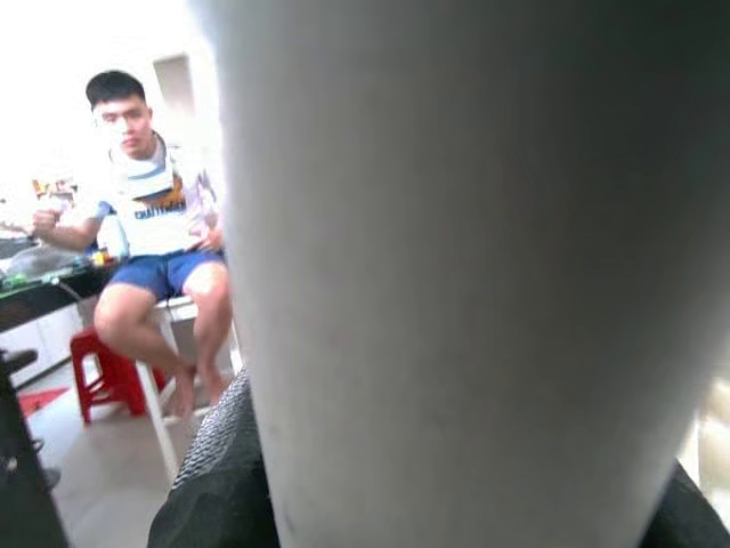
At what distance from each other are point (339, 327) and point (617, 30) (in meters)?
0.039

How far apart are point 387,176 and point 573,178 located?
1.8 centimetres

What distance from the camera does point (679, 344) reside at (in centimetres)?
5.2

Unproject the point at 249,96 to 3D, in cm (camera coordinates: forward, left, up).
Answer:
(4.8, 1.2, 1.8)

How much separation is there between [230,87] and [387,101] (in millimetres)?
17

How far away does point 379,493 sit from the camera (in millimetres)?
62

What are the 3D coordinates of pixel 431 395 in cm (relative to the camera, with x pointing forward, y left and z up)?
(5.4, -0.8, -1.5)

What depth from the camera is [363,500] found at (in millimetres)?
63

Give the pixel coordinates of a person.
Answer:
(149, 228)

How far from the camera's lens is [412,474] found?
0.059 meters

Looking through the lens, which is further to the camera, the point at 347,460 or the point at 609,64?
the point at 347,460

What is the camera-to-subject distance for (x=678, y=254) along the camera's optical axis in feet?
0.155

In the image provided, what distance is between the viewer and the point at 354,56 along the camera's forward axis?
1.70 inches

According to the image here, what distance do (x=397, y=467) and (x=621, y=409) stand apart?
0.092ft

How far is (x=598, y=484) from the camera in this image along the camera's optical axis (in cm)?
6.0

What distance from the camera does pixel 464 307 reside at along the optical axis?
0.163ft
